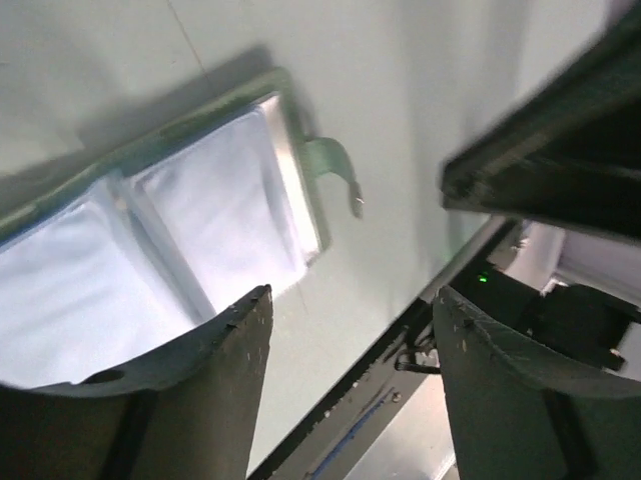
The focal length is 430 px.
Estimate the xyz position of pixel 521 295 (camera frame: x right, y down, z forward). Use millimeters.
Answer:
(192, 53, 395)

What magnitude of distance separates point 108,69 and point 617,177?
163 mm

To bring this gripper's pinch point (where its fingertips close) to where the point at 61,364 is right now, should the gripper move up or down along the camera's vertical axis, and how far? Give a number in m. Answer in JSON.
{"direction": "down", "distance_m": 0.027}

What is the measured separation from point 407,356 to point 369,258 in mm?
150

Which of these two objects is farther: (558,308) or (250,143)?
(558,308)

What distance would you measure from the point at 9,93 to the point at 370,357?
298 mm

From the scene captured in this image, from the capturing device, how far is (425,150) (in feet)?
0.93

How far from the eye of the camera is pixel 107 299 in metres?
0.17

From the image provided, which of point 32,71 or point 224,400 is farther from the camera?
point 32,71

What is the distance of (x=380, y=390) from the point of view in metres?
0.39

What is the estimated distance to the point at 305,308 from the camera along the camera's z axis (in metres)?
0.26

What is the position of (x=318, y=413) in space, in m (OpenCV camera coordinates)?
(-0.001, 0.133, 0.331)

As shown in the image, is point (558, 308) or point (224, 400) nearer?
point (224, 400)

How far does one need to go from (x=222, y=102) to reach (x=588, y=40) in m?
0.42

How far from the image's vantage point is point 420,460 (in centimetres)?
59.2

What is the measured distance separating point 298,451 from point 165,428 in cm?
29.4

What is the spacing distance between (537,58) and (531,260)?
1.041 ft

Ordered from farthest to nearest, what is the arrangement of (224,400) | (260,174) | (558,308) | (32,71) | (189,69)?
(558,308), (260,174), (189,69), (32,71), (224,400)

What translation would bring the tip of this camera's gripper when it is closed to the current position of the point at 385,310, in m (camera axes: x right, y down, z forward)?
(0.040, 0.037, 0.189)

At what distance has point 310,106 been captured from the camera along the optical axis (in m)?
0.20

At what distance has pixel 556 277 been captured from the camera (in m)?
0.71

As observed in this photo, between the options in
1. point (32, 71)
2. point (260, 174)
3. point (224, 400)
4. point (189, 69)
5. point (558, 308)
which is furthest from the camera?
point (558, 308)

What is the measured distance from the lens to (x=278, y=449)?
312 mm

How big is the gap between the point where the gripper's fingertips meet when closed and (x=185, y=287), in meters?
0.08

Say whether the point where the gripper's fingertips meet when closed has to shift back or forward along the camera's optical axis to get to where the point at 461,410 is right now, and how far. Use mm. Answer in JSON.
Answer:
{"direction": "back", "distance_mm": 43}

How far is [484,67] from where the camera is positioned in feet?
0.96

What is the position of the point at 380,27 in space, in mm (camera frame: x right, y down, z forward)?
(29, -104, 209)
